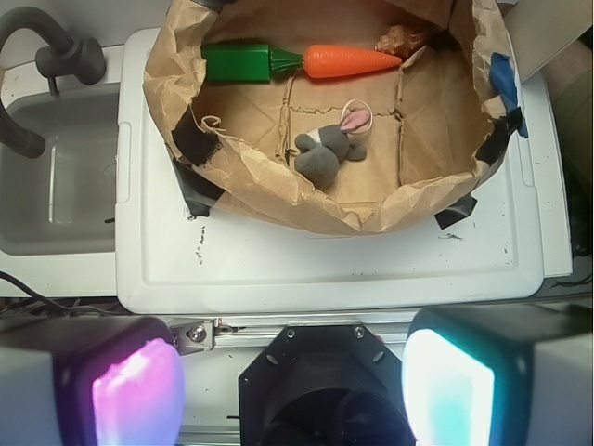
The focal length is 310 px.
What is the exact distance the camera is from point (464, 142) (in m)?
0.283

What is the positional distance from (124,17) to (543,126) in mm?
454

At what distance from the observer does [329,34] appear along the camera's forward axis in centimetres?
30.1

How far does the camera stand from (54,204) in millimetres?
366

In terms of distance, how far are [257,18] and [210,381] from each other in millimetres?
347

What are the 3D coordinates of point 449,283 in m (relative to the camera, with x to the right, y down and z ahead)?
(0.155, 0.052, 0.278)

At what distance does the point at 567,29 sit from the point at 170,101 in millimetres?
329

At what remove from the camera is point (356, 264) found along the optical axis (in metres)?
0.283

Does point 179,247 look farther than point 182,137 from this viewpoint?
Yes

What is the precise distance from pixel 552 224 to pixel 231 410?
358 mm

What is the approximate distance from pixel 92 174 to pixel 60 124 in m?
0.078

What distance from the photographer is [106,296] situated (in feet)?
1.007

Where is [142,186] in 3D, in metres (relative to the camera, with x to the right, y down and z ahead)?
(-0.139, -0.041, 0.301)

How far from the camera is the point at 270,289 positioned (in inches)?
11.22

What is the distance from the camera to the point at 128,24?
1.032 feet

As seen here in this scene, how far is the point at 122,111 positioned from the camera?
0.310 m

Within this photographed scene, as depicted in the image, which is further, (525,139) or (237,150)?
(525,139)

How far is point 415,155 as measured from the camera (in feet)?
0.924

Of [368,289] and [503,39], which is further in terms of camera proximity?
[368,289]

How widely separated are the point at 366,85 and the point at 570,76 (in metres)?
0.234

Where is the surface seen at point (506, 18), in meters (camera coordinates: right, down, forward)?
(0.237, -0.222, 0.290)
